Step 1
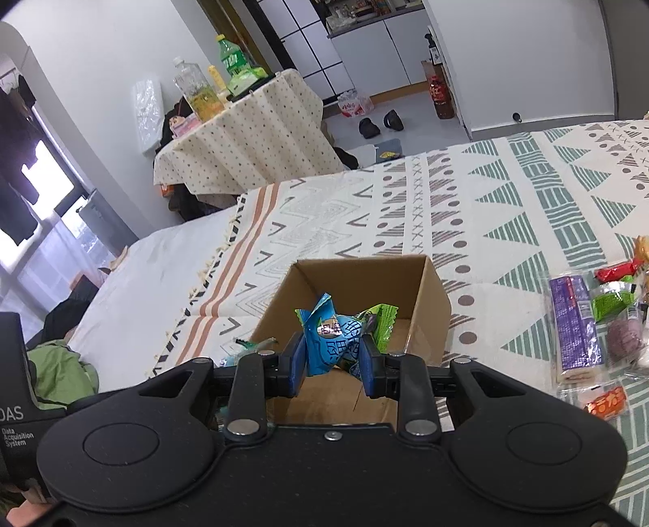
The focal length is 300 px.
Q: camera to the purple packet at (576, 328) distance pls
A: 20.2 centimeters
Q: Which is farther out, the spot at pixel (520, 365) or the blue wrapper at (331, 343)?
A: the spot at pixel (520, 365)
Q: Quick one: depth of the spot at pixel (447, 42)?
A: 103.8 centimeters
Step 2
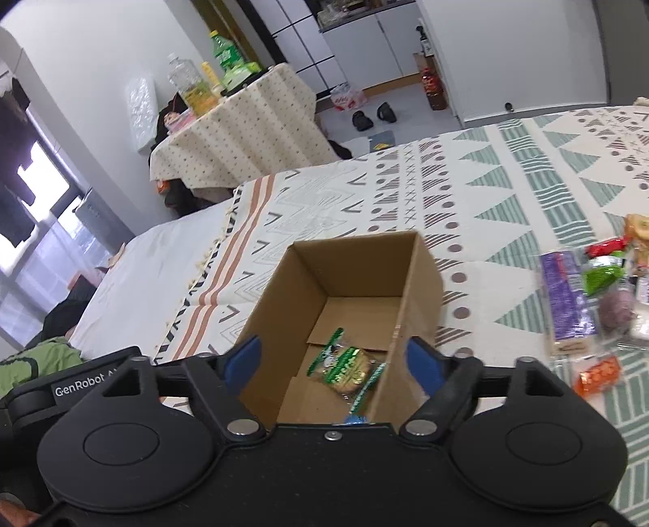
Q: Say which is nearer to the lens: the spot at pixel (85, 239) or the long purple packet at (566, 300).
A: the long purple packet at (566, 300)
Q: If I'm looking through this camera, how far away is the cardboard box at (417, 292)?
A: 23.3 centimeters
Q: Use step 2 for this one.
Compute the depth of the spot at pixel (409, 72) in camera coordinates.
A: 215.9 centimeters
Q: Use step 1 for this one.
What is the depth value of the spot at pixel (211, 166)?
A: 80.1 centimeters
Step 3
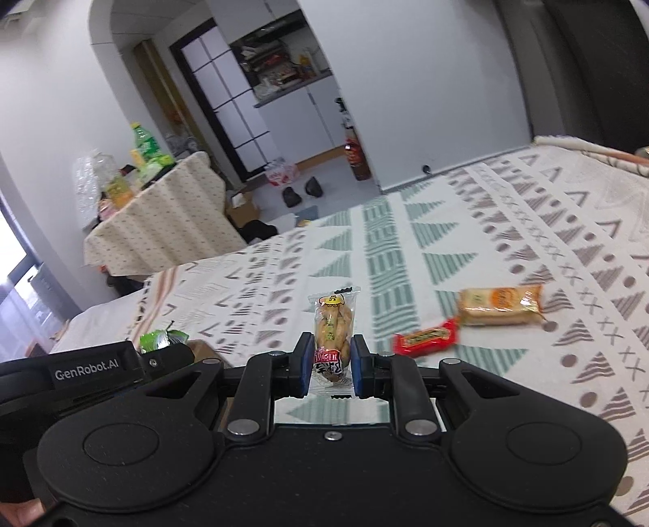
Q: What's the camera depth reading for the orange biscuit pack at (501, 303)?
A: 27.0 centimeters
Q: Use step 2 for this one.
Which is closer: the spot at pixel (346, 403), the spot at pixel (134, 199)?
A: the spot at pixel (346, 403)
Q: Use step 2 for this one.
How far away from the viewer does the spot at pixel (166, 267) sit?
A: 72.7 centimeters
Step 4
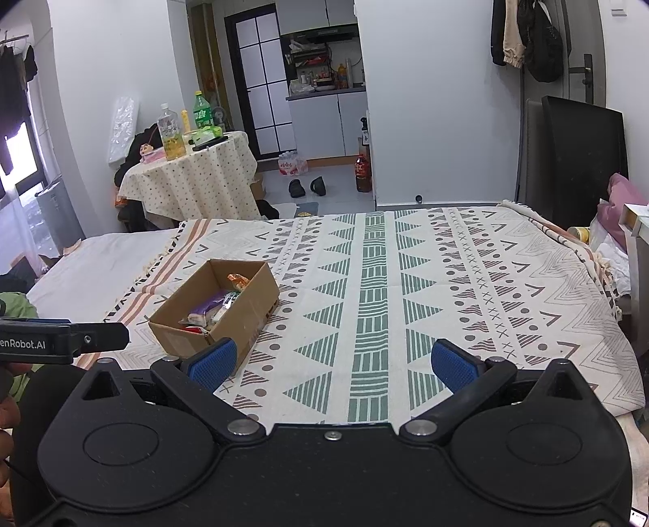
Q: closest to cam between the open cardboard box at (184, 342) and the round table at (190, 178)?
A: the open cardboard box
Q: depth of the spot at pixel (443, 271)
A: 61.3 centimeters
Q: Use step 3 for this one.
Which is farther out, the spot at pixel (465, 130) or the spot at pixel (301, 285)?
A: the spot at pixel (465, 130)
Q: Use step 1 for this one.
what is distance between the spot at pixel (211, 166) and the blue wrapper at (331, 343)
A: 82.7 centimeters
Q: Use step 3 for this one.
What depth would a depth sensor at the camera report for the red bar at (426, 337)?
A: 29.3 centimeters
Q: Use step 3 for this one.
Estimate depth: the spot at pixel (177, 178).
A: 85.7 centimeters
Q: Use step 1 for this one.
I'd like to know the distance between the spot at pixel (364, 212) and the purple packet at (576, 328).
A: 40.5 centimeters
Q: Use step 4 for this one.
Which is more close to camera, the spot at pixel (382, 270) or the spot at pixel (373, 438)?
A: the spot at pixel (373, 438)
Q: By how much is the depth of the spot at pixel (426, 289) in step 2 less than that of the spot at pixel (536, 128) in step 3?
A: 96.1 centimeters
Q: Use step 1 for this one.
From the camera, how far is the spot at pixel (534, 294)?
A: 27.3 centimeters
